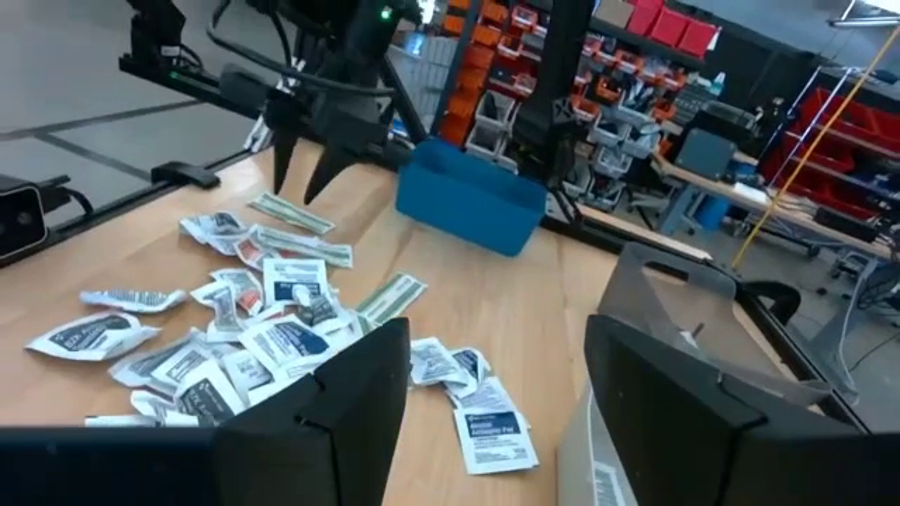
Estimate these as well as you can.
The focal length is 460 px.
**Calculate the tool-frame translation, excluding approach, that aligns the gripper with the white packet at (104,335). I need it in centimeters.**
Left by 22.7 cm / down by 8.9 cm.

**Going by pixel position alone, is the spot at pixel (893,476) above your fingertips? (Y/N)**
N.

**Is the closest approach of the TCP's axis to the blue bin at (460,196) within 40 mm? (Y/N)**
N.

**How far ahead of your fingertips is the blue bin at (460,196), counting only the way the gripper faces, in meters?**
0.442 m.

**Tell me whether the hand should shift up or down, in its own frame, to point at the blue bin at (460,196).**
Down.

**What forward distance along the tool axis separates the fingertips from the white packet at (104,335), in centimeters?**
14.7 cm.

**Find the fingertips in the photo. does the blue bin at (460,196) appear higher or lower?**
Higher.

